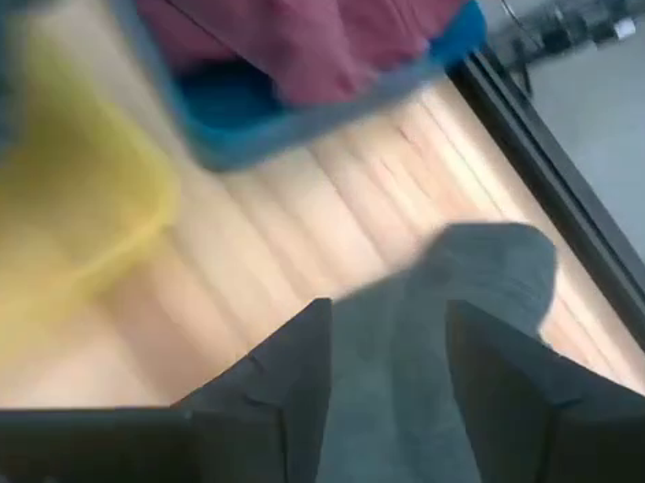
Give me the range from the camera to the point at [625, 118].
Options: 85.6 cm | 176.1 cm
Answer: 176.1 cm
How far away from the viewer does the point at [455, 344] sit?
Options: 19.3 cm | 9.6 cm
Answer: 9.6 cm
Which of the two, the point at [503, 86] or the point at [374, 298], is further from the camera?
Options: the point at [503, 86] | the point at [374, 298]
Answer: the point at [503, 86]
